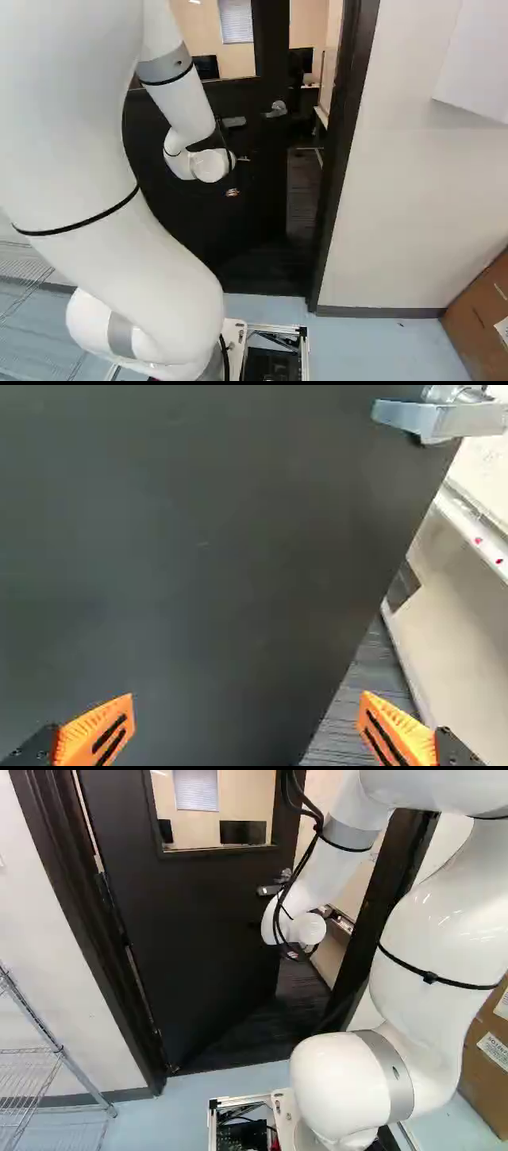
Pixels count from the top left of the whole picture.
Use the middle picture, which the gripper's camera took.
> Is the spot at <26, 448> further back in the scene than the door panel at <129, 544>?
No
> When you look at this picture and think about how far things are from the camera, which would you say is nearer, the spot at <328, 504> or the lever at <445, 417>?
The lever at <445, 417>, by the look of it.
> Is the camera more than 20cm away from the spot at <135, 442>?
Yes
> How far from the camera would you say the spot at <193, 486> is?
Approximately 27cm.
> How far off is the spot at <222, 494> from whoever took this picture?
About 29cm.
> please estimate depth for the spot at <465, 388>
About 35cm.
